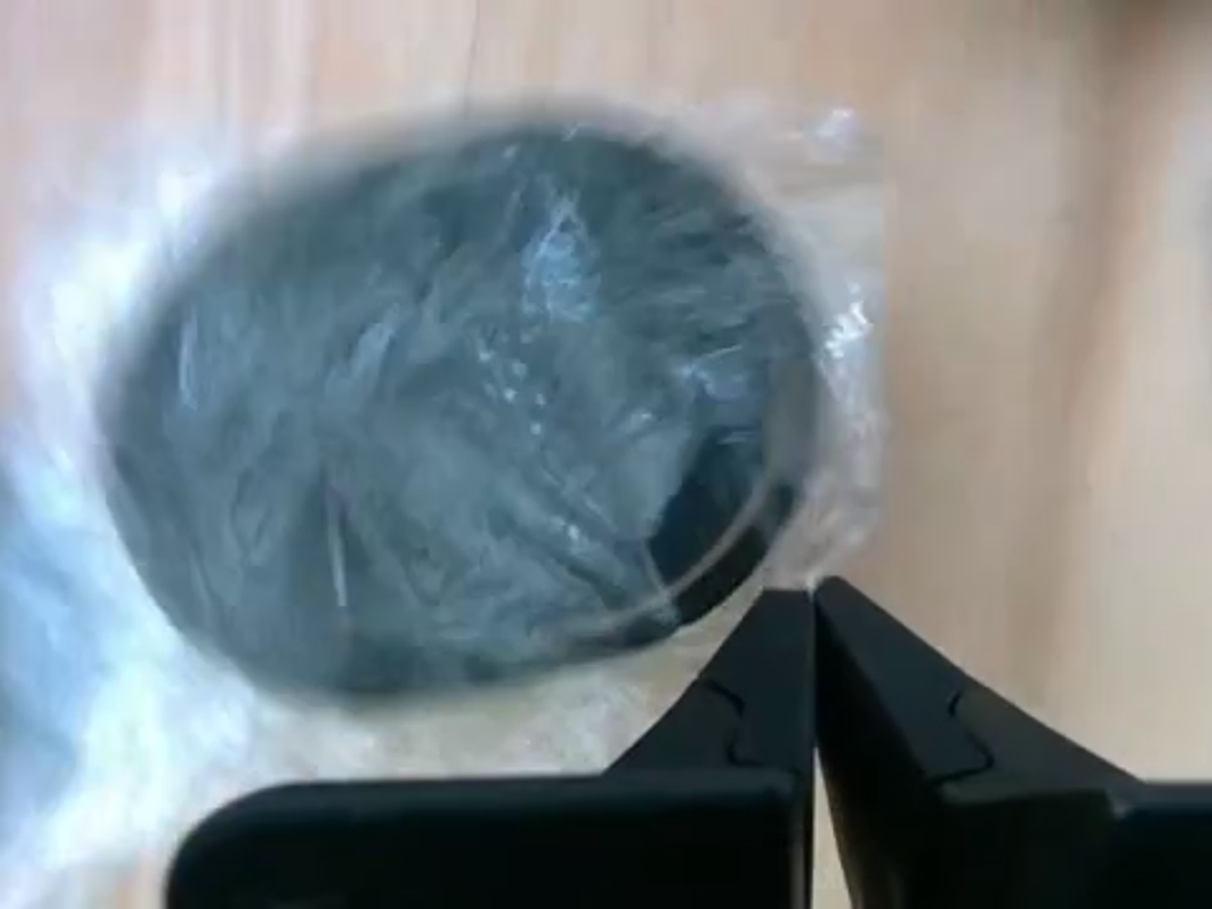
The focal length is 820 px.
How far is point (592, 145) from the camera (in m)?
0.118
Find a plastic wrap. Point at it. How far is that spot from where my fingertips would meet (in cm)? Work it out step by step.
Where the fingertips would meet: at (804, 606), depth ≈ 11.0 cm
Plastic wrap: at (450, 364), depth ≈ 11.5 cm
Ahead = object depth - fingertip depth = 11.5 - 11.0 = 0.5 cm
Right of the fingertips ≈ -4.9 cm
Down from the fingertips ≈ -3.3 cm
Distance = √(ahead² + right² + down²) = √(0.5² + (-4.9)² + (-3.3)²) = 5.9 cm
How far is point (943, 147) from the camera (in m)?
0.124
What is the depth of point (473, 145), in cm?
11.8
